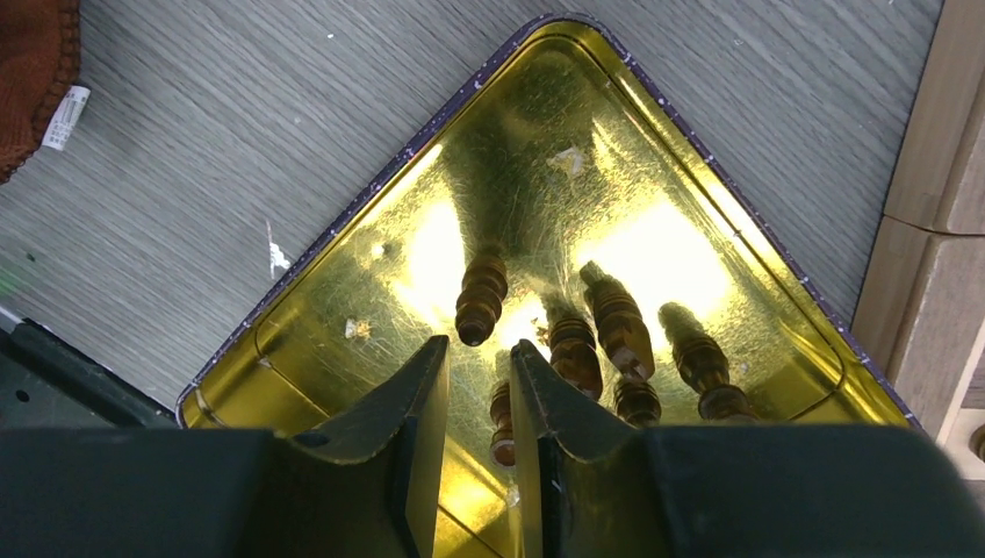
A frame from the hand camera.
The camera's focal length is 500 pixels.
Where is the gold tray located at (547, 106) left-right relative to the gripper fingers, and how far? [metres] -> About 0.023 m to the right, I think.
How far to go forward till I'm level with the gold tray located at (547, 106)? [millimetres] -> 64 mm ahead.
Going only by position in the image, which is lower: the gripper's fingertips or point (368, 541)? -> Point (368, 541) is lower in the image.
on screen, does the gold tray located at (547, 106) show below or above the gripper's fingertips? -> In the picture, the gold tray located at (547, 106) is above the gripper's fingertips.
